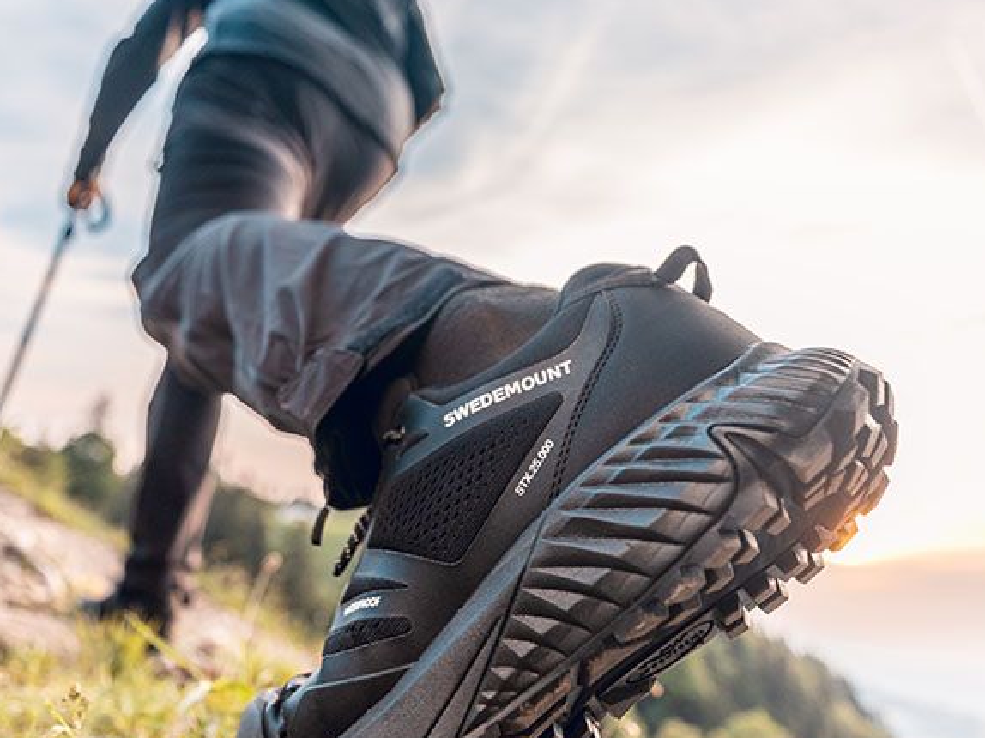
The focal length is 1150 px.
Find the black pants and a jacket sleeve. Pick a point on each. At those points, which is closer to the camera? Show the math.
Black pants: at (206, 184), depth: about 180.5 cm
Jacket sleeve: at (146, 48), depth: about 226.7 cm
Compare the depths: 180.5 < 226.7
Closer: black pants
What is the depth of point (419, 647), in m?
1.208
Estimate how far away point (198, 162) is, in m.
1.822
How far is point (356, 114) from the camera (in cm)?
202.1
